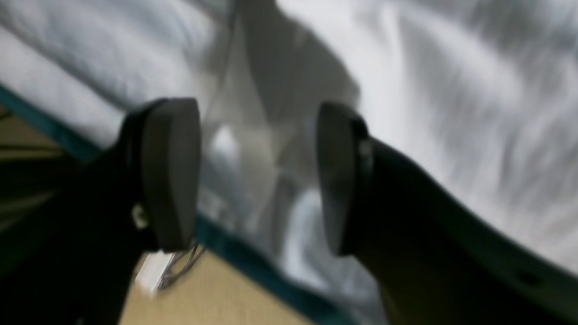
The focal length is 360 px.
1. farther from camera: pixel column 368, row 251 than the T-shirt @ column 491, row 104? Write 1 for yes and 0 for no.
0
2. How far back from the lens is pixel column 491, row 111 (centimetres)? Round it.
15 cm
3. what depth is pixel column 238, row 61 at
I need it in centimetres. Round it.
16 cm
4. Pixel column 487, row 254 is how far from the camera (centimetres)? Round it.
6 cm
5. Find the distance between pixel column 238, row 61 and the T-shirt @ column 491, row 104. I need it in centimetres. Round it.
11 cm
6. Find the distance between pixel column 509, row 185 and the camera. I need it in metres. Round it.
0.16 m
